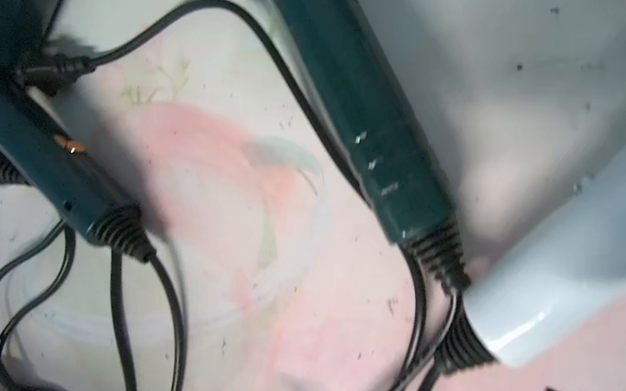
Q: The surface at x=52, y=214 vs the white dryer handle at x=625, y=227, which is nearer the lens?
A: The white dryer handle at x=625, y=227.
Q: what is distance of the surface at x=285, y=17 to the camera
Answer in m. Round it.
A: 0.16 m.
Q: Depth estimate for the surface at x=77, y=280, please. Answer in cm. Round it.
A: 31 cm.
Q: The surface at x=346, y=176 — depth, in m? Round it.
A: 0.19 m.
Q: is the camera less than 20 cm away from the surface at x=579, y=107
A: Yep.
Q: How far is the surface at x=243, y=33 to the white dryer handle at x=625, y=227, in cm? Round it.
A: 20 cm.
